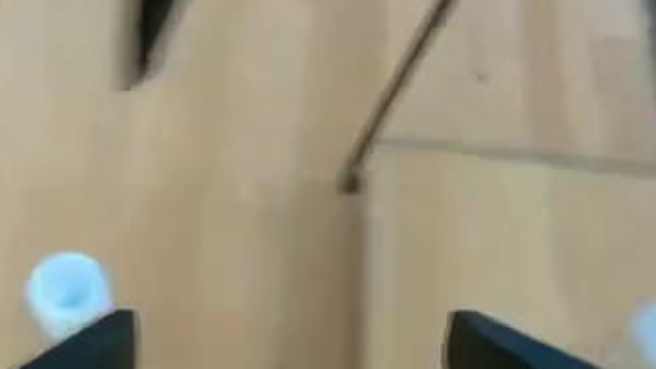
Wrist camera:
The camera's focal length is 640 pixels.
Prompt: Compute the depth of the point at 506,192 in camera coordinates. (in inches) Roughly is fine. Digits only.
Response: 13

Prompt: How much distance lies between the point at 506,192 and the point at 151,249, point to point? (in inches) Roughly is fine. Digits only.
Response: 7

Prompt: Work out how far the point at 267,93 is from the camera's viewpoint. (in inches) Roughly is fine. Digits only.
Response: 15

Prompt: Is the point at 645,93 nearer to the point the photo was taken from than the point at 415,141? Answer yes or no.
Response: no

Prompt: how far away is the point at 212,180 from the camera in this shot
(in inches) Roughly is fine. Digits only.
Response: 14

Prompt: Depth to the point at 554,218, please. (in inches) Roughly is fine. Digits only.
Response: 13

